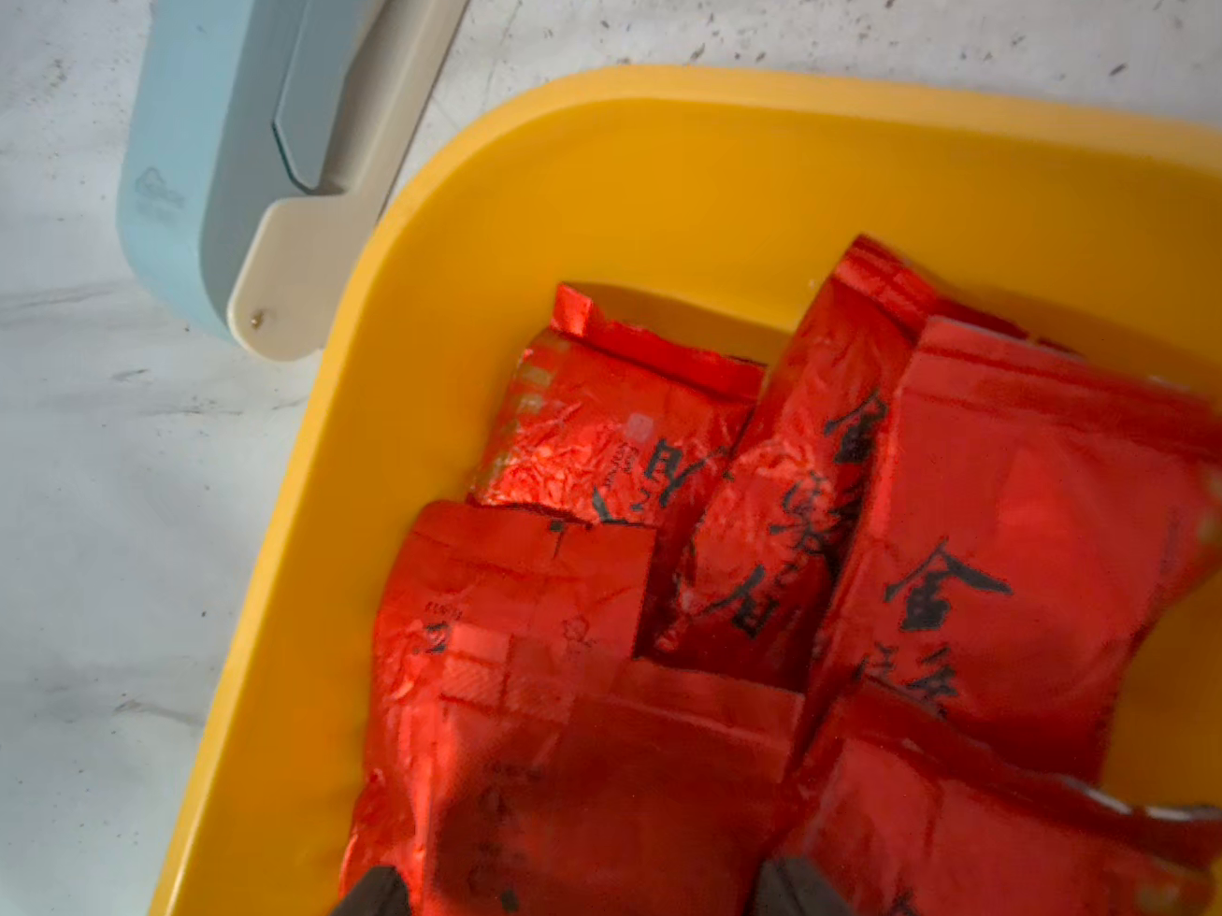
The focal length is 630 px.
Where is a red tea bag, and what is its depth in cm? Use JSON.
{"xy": [613, 439], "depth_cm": 13.8}
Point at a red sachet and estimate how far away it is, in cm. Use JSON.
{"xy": [1069, 490], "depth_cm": 9.3}
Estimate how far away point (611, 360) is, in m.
0.143
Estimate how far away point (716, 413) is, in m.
0.135
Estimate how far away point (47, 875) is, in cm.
21.3
